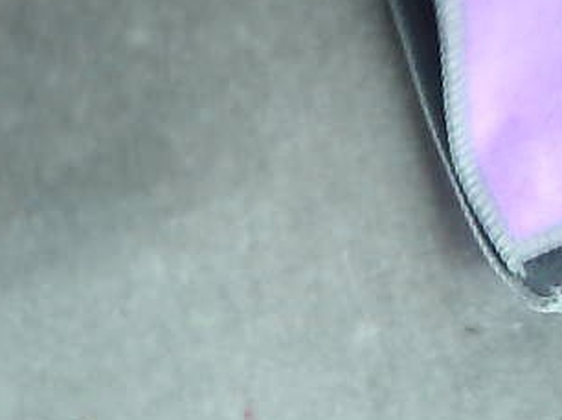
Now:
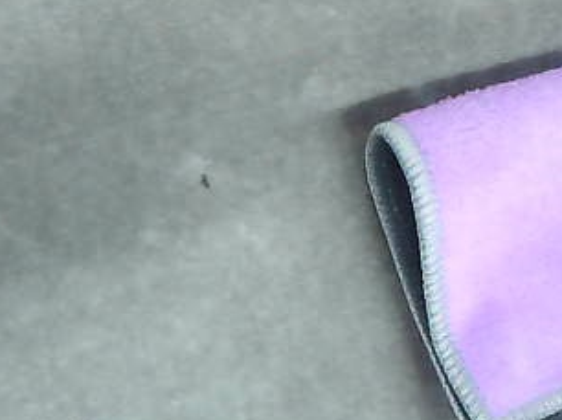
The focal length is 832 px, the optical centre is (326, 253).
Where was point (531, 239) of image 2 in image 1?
out of view
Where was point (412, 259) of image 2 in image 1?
[431, 67]
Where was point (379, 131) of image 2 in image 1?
out of view
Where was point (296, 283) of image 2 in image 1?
[303, 94]
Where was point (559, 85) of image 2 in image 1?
out of view
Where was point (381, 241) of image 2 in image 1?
[396, 48]
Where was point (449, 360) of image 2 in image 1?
[469, 178]
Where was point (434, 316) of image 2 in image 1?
[454, 129]
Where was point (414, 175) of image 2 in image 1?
out of view
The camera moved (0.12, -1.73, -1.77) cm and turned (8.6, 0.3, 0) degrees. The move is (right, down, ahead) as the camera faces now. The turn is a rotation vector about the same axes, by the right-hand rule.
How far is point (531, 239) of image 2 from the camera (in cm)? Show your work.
Same point in image 1: out of view, so can't triangulate
Estimated depth ≈ 25.0 cm
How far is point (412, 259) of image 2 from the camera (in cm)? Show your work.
Same point in image 1: (431, 67)
Lens distortion: small
With the camera's turn undone = (431, 67) rotated by (-8.6, -0.3, 0) degrees = (424, 195)
Parallax in y = 195 − 259 = -64 px
Pixels from centre = 195 − 253 = -58 px
Depth = (focal length × move down − pixels from centre × move ahead) ÷ parallax = (832 × (-1.73) − (-58) × (-1.77)) ÷ (-64) = (-1439.36 − 102.66) ÷ (-64) = -1542.02 ÷ (-64) = 24.1 cm
